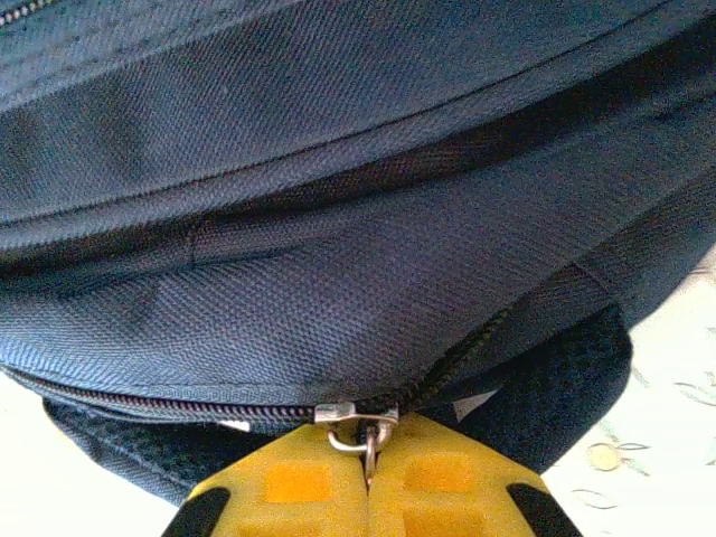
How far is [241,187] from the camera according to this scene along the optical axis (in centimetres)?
8.1

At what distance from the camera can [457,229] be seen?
0.075 m

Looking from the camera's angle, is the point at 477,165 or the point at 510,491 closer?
the point at 510,491

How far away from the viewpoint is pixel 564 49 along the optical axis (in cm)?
7.6

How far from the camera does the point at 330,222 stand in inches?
3.18

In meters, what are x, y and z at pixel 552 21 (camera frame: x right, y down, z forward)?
(0.034, -0.044, 0.076)

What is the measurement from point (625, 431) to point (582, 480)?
0.75 inches

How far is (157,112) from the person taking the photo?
8.2cm

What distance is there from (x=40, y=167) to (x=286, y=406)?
2.66 inches

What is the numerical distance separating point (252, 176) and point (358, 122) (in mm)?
22

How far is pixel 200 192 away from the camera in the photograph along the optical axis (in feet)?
0.269

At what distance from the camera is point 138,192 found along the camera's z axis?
3.27 inches

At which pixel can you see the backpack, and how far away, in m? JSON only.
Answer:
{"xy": [336, 224], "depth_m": 0.080}

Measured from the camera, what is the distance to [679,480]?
118 millimetres

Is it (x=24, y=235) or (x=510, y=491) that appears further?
(x=24, y=235)

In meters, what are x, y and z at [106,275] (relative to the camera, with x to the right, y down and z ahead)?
(-0.051, 0.002, 0.087)
